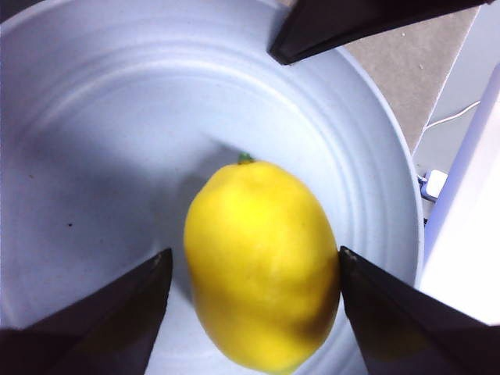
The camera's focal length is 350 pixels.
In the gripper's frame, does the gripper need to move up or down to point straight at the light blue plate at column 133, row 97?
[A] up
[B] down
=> A
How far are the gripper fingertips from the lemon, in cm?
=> 1.9 centimeters
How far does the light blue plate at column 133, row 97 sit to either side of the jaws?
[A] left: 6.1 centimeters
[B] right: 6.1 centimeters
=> A
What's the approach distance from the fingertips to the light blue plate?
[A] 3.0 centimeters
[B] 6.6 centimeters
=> B
